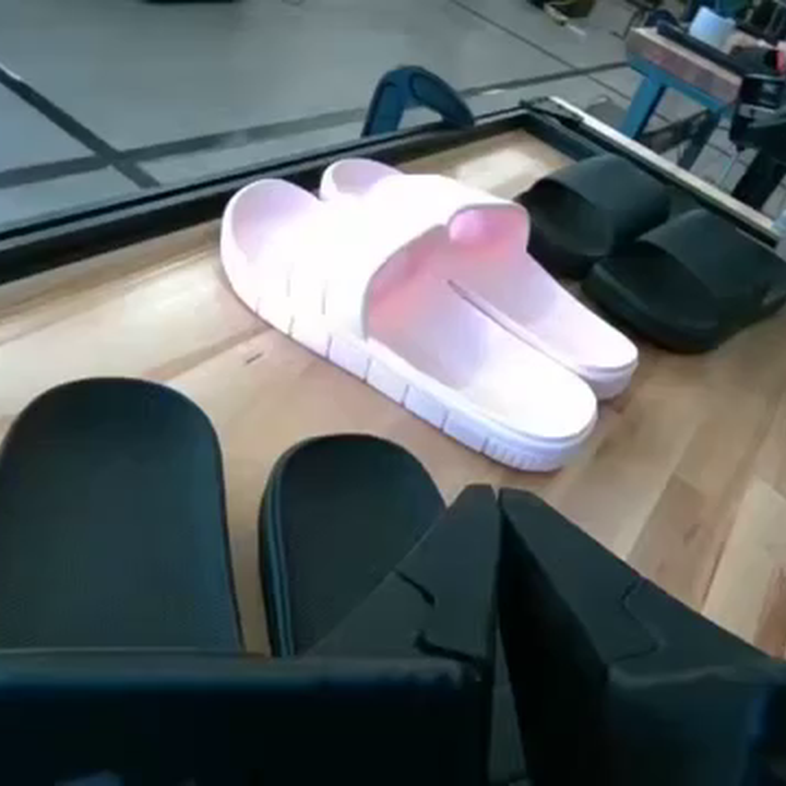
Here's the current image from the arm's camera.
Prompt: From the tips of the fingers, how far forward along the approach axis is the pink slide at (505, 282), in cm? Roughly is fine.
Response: around 36 centimeters

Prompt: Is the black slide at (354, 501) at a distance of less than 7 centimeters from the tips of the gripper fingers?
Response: no

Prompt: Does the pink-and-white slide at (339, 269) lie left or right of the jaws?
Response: left

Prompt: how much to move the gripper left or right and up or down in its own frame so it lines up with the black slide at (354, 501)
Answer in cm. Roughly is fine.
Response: 5 centimeters to the left, 8 centimeters down

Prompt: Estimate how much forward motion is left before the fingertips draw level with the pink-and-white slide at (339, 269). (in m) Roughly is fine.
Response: around 0.26 meters

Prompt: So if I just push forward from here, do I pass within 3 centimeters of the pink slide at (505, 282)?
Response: no

